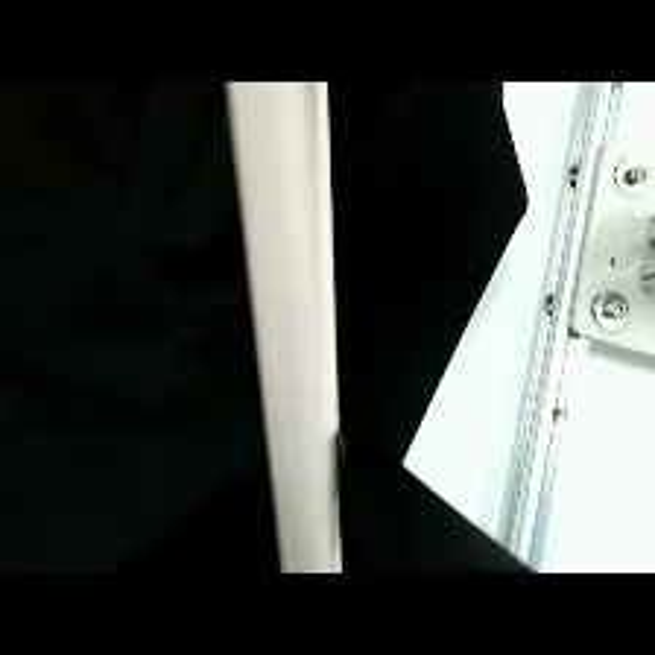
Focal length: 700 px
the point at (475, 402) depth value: 0.339 metres.
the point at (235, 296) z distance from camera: 0.288 metres.
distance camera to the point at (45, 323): 0.270 metres.
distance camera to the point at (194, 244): 0.284 metres.
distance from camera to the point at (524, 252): 0.354 metres.
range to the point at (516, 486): 0.339 metres.
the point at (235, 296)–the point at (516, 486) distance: 0.165 metres.
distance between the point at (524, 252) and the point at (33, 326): 0.234 metres.
